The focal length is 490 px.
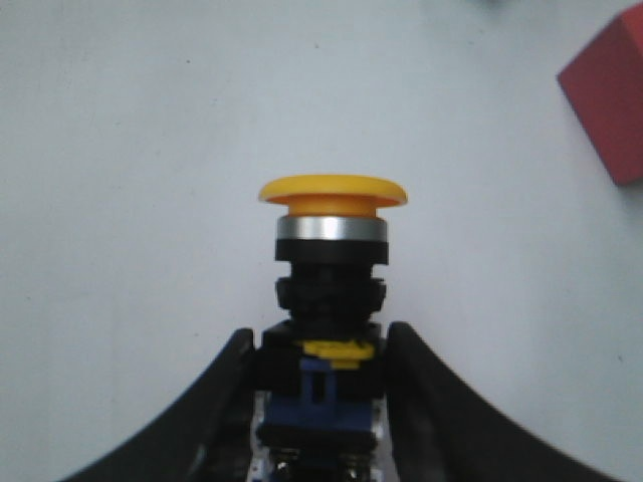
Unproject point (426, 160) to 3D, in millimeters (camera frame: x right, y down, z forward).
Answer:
(54, -35, 249)

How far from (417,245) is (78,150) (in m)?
0.178

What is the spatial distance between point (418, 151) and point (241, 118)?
0.092 meters

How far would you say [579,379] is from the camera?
9.21 inches

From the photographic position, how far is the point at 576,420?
23.2 cm

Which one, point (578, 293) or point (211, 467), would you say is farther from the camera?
point (578, 293)

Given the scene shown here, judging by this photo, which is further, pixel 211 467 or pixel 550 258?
pixel 550 258

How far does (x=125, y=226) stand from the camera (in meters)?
0.249

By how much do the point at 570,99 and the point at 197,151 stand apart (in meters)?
0.186

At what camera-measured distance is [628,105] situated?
20.5cm

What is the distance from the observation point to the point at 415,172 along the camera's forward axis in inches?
9.79

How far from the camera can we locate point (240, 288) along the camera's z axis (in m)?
0.243

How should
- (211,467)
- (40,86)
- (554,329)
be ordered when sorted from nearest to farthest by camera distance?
(211,467)
(554,329)
(40,86)

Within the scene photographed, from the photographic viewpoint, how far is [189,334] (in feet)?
0.790

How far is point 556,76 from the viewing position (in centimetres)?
25.1

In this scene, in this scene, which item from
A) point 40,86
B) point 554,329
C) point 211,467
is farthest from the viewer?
point 40,86

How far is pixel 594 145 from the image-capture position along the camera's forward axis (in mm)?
240

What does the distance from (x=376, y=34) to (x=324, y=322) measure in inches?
7.78

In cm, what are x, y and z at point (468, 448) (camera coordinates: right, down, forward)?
(2.0, 3.0, 6.7)

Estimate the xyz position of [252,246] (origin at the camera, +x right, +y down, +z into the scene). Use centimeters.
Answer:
(-3.3, 0.9, 24.6)

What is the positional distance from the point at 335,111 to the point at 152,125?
0.310 feet

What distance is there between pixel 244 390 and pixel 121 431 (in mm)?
169

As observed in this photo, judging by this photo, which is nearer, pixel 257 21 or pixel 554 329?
pixel 554 329
